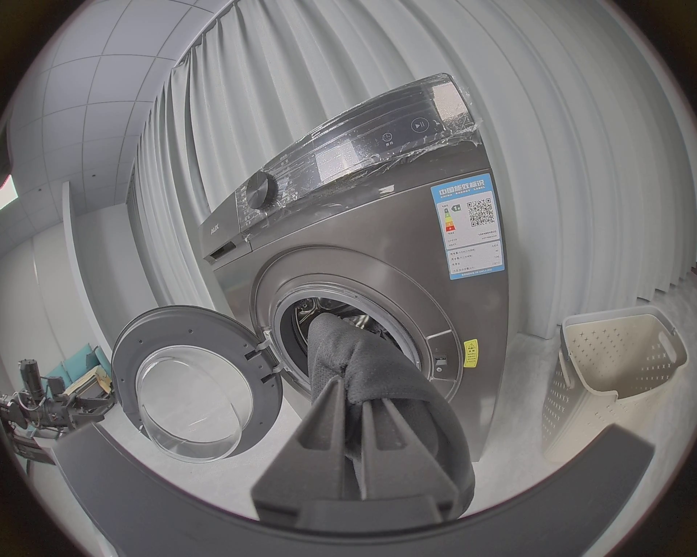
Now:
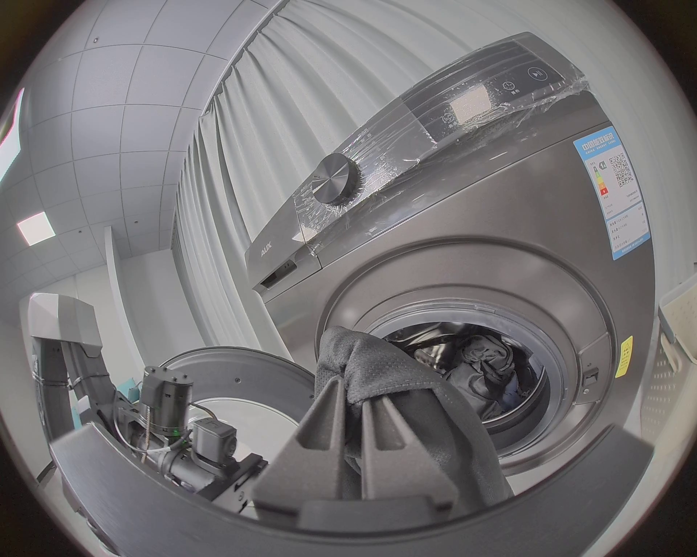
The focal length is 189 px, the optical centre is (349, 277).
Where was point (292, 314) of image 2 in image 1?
[233, 282]
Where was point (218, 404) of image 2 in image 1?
[173, 350]
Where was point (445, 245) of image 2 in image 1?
[326, 248]
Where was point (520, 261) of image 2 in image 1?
[373, 266]
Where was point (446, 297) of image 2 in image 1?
[329, 283]
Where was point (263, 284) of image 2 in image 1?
[212, 256]
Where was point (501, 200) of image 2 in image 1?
[361, 225]
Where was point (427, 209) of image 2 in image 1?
[315, 223]
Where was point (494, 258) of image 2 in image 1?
[357, 262]
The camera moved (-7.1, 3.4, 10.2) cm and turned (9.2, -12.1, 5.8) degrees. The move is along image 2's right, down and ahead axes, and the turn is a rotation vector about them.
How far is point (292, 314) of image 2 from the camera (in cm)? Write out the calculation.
In image 1: (233, 282)
Lens distortion: too large to triangulate
Depth ≈ 33.6 cm
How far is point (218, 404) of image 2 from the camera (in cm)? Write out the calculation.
In image 1: (173, 350)
Lens distortion: too large to triangulate
Depth ≈ 24.1 cm
